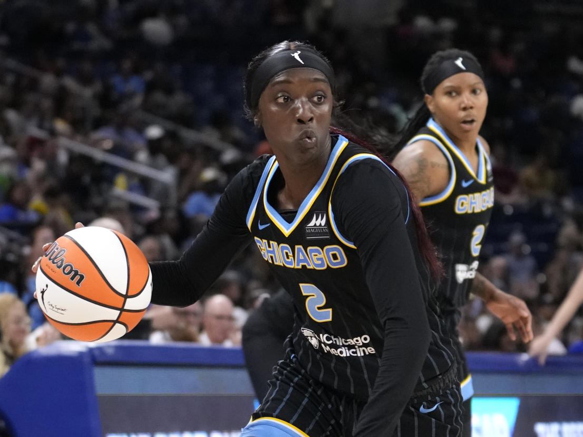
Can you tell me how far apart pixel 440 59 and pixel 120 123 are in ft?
47.8

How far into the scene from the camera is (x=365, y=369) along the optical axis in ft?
17.8

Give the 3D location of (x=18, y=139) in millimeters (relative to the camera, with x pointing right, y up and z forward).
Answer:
(-3008, 869, 19769)

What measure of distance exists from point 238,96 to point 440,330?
22.1 m

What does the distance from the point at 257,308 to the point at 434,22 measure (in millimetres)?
25051

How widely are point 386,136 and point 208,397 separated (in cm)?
172

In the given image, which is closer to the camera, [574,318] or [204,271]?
[204,271]

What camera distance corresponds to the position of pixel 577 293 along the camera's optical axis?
11060mm

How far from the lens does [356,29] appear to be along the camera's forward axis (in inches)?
1265

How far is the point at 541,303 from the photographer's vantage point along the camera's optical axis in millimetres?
18684

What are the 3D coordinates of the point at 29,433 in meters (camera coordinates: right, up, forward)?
(-1.24, -1.02, 8.49)

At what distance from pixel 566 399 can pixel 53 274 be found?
6860 mm

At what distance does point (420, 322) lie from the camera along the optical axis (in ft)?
15.5

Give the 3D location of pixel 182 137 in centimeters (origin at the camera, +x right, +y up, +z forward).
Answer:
(-148, 110, 2430)

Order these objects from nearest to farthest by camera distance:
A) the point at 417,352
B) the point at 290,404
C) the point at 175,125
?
the point at 417,352 < the point at 290,404 < the point at 175,125

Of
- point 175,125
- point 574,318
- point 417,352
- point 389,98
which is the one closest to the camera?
point 417,352

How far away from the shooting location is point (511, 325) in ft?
27.4

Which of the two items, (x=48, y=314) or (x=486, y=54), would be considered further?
(x=486, y=54)

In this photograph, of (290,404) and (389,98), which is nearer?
(290,404)

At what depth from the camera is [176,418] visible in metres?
8.81

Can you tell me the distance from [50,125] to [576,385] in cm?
1059

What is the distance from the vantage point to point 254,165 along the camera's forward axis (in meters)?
6.00

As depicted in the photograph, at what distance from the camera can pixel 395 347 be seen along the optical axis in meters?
4.63
